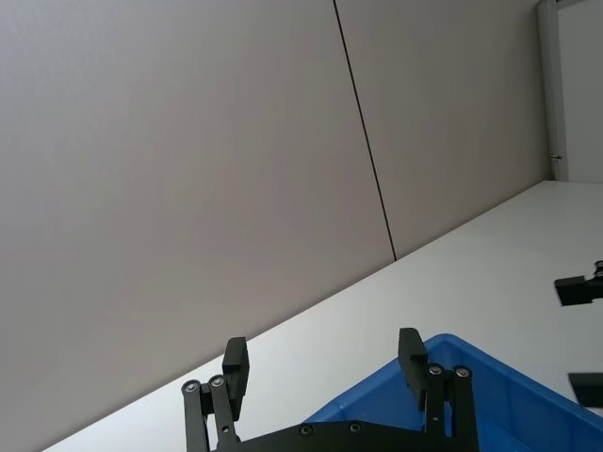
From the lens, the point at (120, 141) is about 44.0 cm away.
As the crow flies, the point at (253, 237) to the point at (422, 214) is 32.3 cm.
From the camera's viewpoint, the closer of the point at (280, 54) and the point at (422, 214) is the point at (280, 54).
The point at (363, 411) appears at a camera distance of 30.2 cm.
